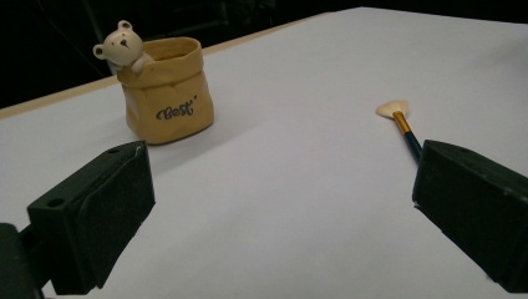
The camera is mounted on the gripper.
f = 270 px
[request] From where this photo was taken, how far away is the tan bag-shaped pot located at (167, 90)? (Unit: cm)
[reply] 22.5
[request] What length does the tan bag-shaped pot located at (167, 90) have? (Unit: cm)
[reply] 10.2
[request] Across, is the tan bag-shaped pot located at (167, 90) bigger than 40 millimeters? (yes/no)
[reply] yes
